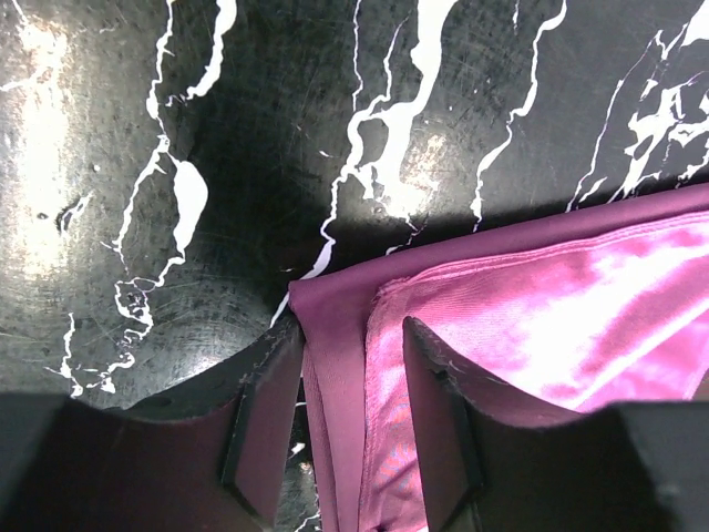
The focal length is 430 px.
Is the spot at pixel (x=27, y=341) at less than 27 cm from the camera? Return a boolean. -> true
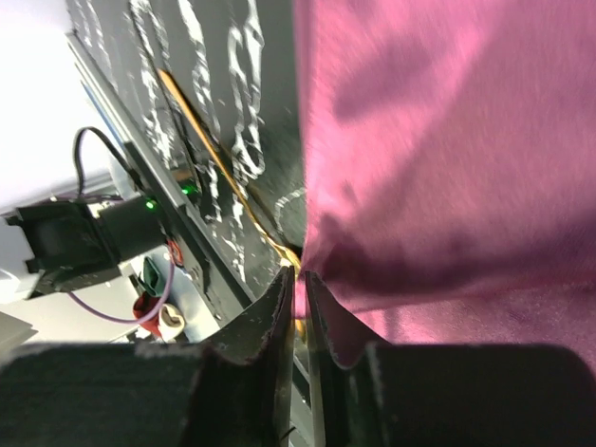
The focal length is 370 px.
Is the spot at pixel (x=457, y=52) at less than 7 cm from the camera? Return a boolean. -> false
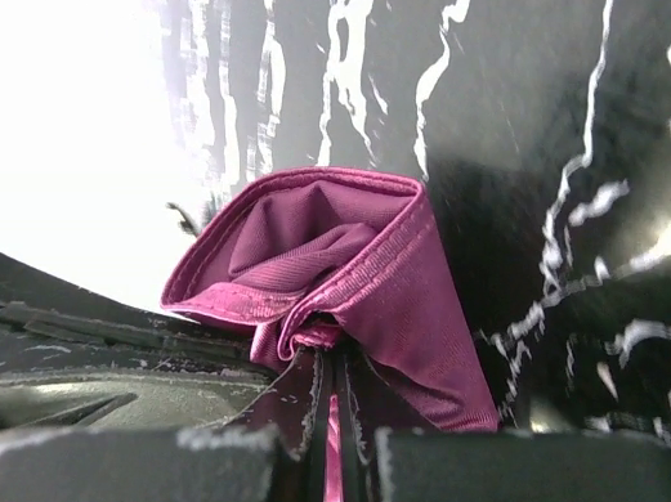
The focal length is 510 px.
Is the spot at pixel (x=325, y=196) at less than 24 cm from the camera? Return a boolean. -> true
